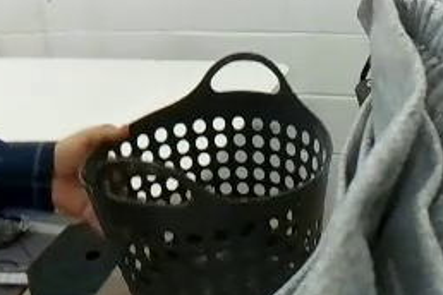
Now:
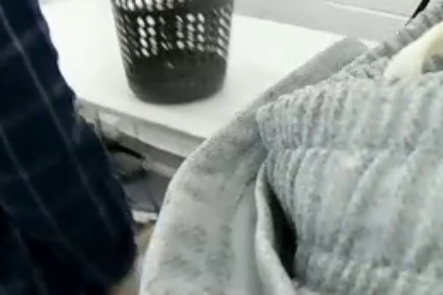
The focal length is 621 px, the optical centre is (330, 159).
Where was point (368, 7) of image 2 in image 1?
[203, 29]
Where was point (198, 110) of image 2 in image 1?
hidden
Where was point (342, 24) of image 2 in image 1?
[183, 50]
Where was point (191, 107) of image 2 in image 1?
hidden
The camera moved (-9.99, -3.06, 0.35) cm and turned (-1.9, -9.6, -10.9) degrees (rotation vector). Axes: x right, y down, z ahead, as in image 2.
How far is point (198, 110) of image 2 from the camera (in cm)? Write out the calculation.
Match in image 1: hidden, so can't triangulate
Estimated depth ~ 105.0 cm
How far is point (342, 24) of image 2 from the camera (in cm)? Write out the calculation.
Match in image 1: (183, 50)
Lens distortion: too large to triangulate
Estimated depth ~ 180.2 cm
